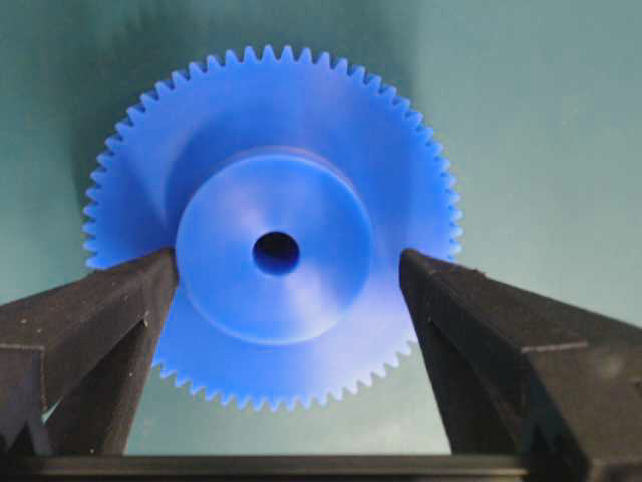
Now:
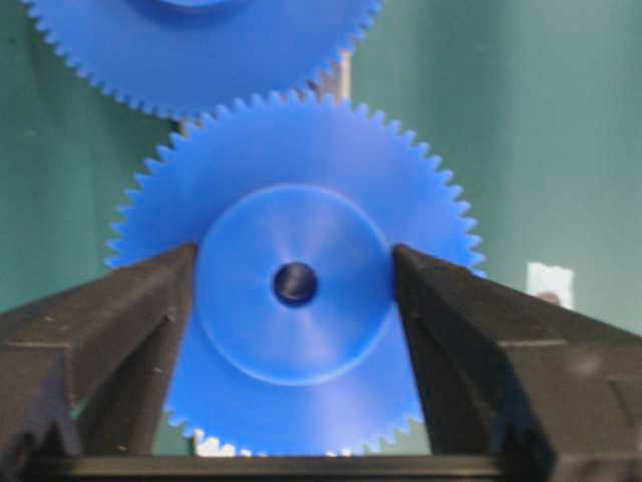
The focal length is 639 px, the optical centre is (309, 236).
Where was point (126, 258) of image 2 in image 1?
moved
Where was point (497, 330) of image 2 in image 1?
on the gripper
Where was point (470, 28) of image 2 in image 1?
out of view
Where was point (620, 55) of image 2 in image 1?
out of view
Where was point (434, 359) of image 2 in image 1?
on the gripper
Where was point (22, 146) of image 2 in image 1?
out of view
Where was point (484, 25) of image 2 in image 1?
out of view
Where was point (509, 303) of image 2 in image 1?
on the gripper
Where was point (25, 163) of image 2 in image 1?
out of view
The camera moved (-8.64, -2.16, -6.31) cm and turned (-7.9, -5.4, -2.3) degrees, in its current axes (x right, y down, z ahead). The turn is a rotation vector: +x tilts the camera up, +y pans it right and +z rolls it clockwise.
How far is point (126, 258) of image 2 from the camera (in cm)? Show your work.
In image 1: it moved, so can't triangulate
Depth by eye: about 15.5 cm
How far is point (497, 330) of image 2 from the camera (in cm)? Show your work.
In image 1: it moves with the camera, so can't triangulate
Depth by eye: about 9.3 cm
